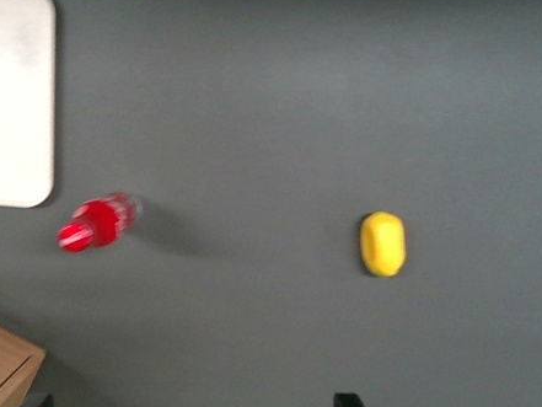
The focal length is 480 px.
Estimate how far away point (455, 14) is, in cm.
55.9
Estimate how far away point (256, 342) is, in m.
0.650
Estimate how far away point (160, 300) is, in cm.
64.0
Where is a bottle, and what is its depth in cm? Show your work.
Pixel: (98, 221)
Edges: (92, 201), (106, 244)
Size in pixels = √((106 − 92)² + (244 − 201)²) = 45 px
True size ≈ 4.8 cm
Distance = focal length × true size ÷ size in pixels = 480 × 4.8 ÷ 45 = 51.2 cm
